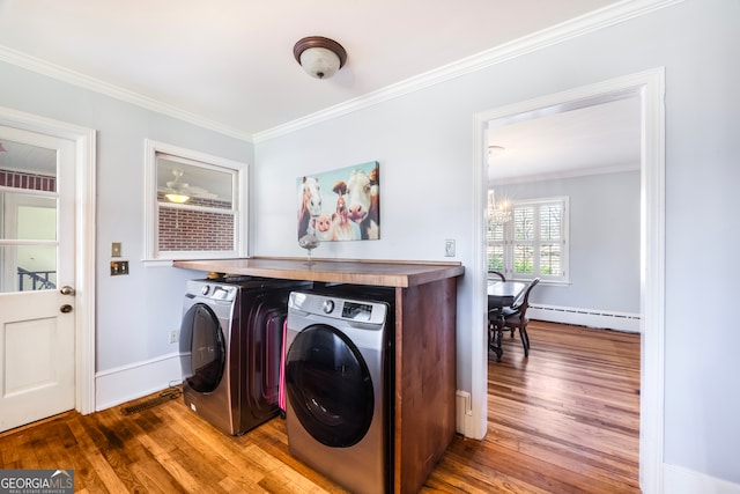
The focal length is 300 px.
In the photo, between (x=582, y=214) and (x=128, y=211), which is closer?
(x=128, y=211)

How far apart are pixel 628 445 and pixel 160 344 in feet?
11.3

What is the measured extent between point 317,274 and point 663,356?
5.60 feet

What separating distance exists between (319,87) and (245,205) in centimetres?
153

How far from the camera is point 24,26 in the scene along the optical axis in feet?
5.34

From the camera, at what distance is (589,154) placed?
3.91 m

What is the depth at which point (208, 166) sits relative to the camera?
115 inches

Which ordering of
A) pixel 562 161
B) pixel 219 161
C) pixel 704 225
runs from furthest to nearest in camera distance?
pixel 562 161 → pixel 219 161 → pixel 704 225

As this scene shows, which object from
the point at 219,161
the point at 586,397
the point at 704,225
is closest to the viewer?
the point at 704,225

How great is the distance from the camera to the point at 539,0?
145 centimetres

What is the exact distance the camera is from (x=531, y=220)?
17.1 ft

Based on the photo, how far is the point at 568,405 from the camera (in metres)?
2.32

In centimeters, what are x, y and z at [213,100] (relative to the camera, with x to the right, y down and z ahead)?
(-128, -120, 244)

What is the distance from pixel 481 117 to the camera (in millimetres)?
1882

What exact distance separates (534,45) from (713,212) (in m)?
1.22

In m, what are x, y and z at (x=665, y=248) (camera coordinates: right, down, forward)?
(1.40, 0.01, 1.42)

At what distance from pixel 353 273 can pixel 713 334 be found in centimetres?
164

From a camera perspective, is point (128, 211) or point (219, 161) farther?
point (219, 161)

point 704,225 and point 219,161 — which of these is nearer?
point 704,225

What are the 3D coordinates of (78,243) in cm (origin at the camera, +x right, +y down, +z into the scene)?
(-210, -2, 216)

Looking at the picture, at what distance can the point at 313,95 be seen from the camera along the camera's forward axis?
2352 millimetres

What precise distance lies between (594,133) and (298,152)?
10.2 feet

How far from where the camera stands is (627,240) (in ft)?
14.6
